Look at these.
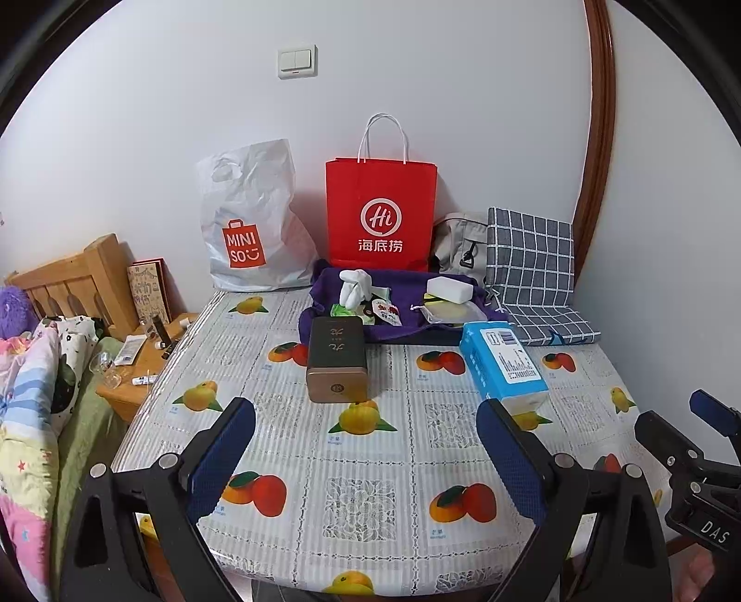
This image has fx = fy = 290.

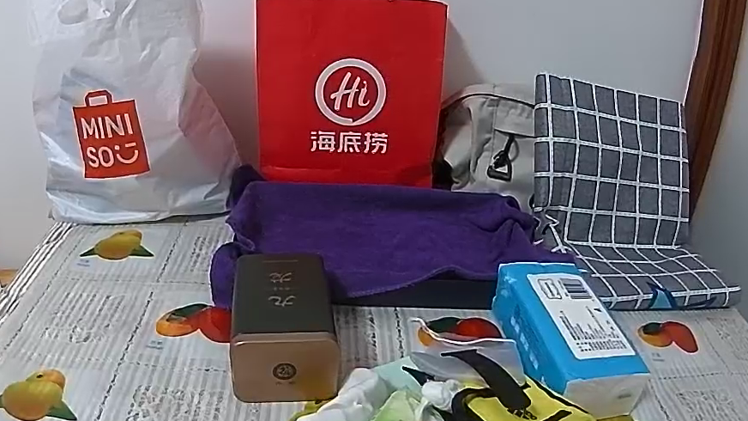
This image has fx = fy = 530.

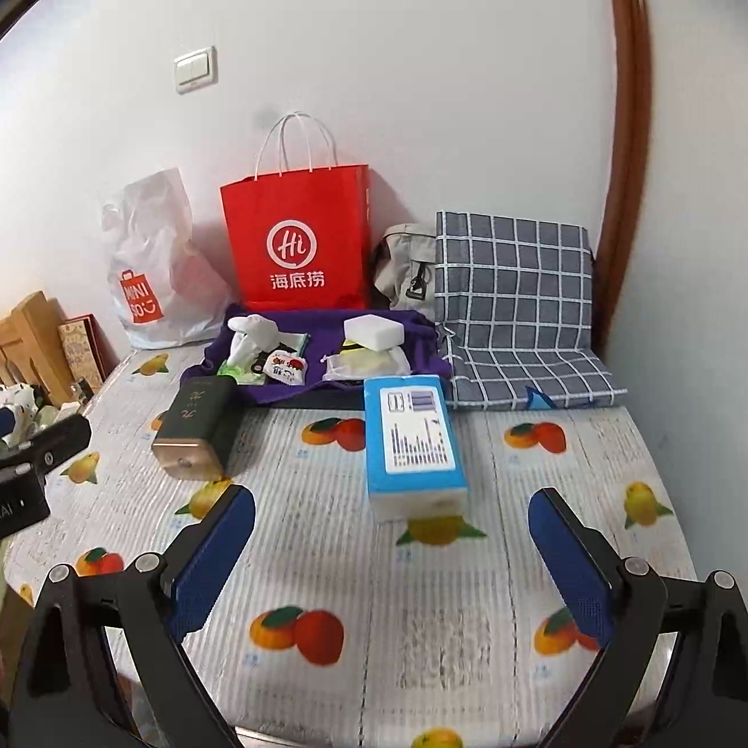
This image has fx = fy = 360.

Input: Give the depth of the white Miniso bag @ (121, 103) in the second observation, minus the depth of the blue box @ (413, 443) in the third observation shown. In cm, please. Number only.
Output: 17.9
